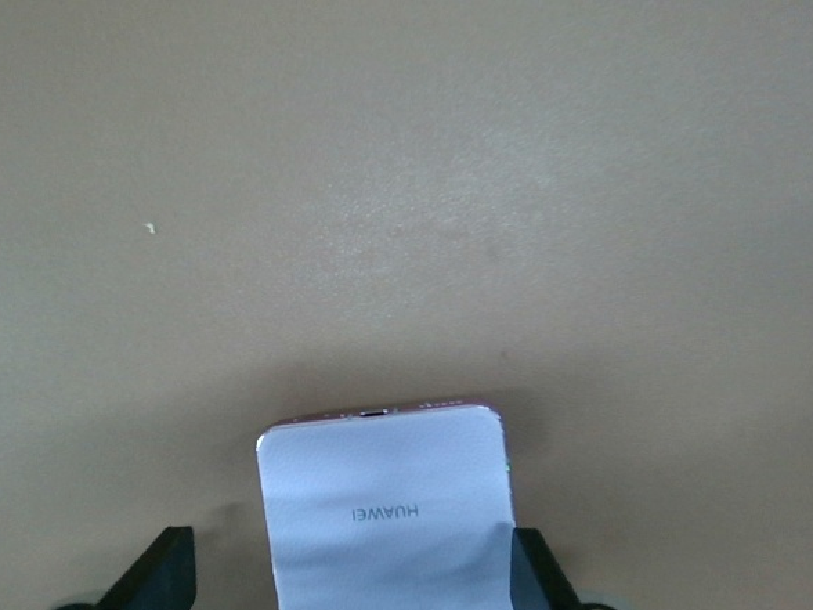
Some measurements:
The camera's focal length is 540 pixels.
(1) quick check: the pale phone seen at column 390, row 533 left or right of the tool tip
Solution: right
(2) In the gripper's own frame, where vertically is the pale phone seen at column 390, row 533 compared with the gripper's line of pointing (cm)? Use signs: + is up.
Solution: 0.5
